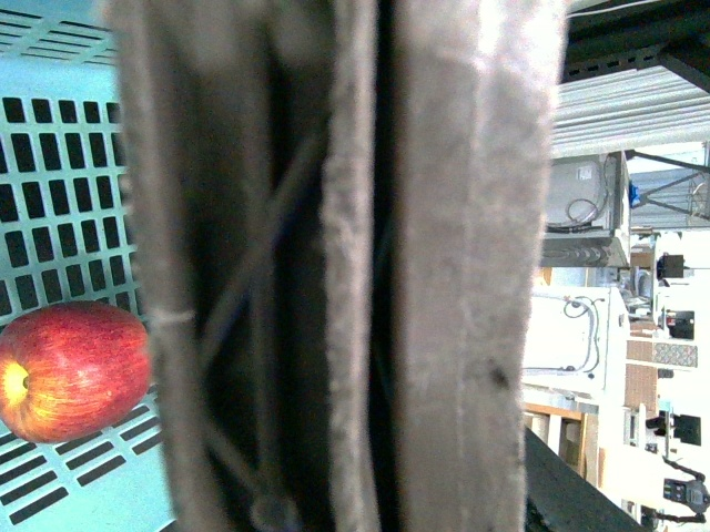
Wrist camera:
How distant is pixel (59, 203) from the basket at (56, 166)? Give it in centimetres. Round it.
approx. 2 centimetres

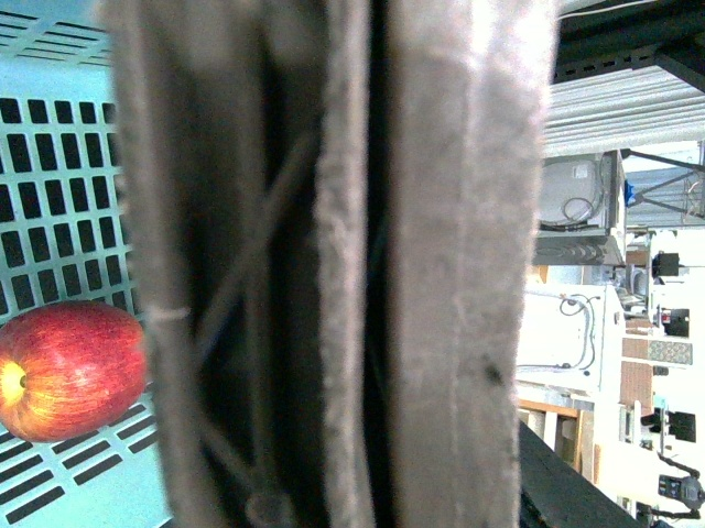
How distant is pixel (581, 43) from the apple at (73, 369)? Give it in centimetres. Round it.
approx. 74 centimetres

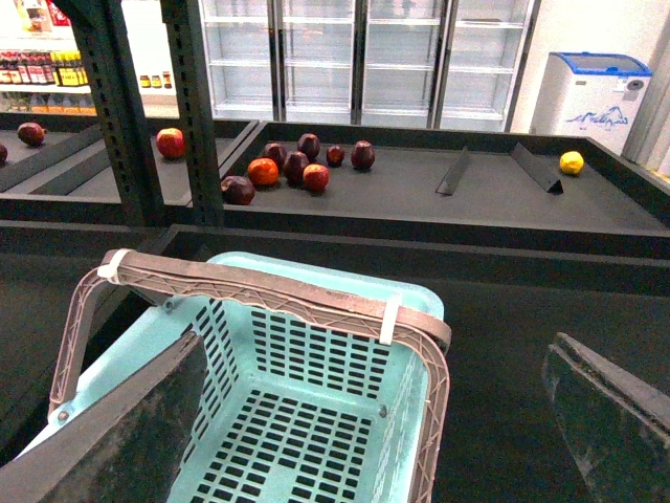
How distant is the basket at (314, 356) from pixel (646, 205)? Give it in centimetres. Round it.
approx. 110 centimetres

